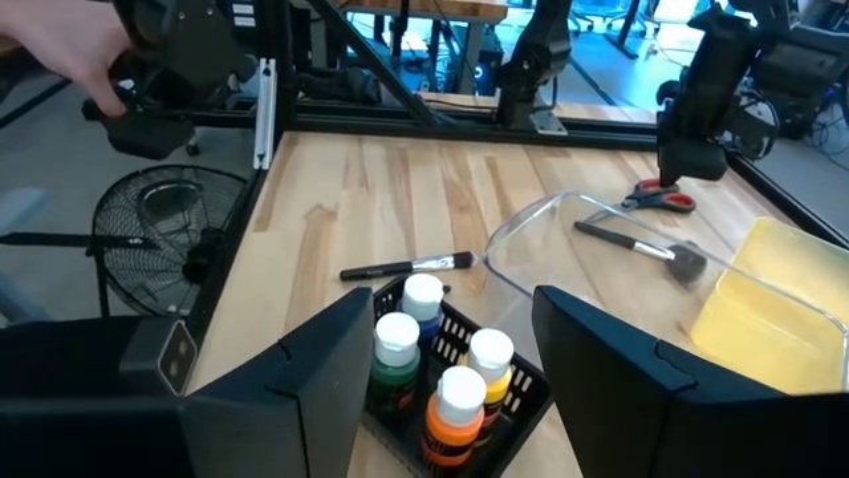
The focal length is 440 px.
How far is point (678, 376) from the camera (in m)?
0.062
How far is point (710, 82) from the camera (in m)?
0.485
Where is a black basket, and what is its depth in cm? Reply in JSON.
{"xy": [528, 389], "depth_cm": 31.6}
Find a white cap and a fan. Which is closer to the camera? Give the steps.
White cap: at (460, 387), depth ≈ 24.1 cm
Fan: at (169, 205), depth ≈ 107.2 cm
Depths: 24.1 < 107.2
Answer: white cap
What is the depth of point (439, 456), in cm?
26.0
